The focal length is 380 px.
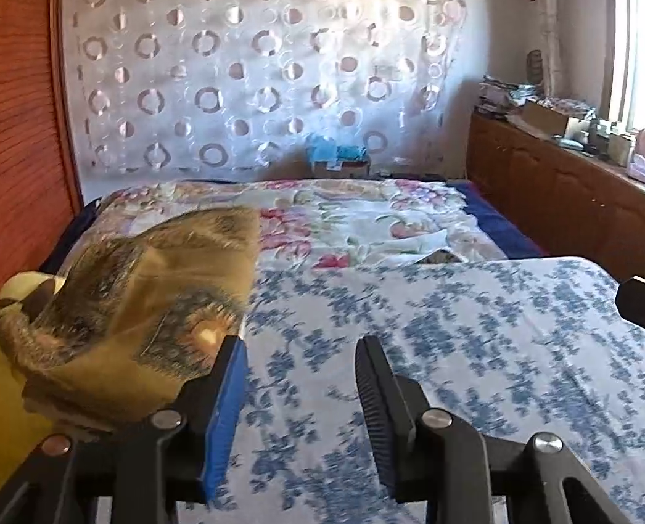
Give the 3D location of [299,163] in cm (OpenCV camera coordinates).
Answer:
(-12.5, -56.1, 210.0)

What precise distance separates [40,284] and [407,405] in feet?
1.88

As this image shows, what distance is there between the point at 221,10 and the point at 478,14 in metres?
1.50

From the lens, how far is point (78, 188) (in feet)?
3.56

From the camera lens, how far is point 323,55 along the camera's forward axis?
5.950 feet

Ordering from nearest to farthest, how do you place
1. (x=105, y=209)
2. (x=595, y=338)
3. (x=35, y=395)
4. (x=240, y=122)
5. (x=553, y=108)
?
(x=35, y=395) → (x=595, y=338) → (x=105, y=209) → (x=553, y=108) → (x=240, y=122)

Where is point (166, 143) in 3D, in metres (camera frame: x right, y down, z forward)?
(-0.859, -0.650, 1.891)

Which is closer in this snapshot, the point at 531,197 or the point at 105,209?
the point at 105,209

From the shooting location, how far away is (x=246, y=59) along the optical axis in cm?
175.1

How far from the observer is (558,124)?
1.48 meters

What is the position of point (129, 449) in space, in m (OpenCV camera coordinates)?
(-0.039, 0.039, 0.064)

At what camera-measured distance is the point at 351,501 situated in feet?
0.71

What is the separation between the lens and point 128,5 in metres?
1.44

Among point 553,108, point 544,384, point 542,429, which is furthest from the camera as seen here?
point 553,108

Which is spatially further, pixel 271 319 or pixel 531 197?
pixel 531 197

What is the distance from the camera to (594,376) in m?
0.31

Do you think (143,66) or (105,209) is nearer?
(105,209)

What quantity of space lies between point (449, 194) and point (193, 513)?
1.45 m

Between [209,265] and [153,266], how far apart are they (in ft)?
0.19

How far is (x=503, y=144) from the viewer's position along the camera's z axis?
1.88 m

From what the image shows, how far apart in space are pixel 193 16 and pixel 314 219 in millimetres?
1335

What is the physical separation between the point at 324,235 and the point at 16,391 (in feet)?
2.92

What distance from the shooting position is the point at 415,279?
1.481ft
